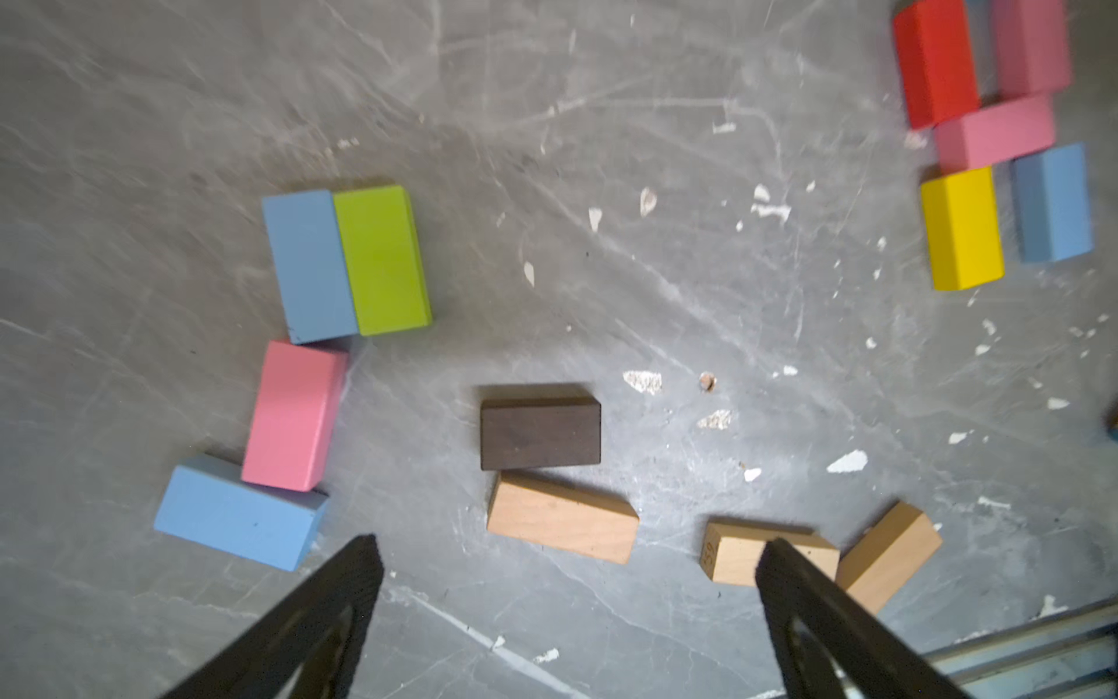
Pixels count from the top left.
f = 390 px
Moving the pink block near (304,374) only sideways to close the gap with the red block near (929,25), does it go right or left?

right

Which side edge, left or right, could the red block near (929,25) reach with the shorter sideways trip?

right

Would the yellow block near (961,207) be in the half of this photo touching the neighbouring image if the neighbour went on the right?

yes

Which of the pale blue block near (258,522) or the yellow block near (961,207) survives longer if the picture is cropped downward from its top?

the pale blue block

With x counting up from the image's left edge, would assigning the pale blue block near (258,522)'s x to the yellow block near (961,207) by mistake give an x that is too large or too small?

too small

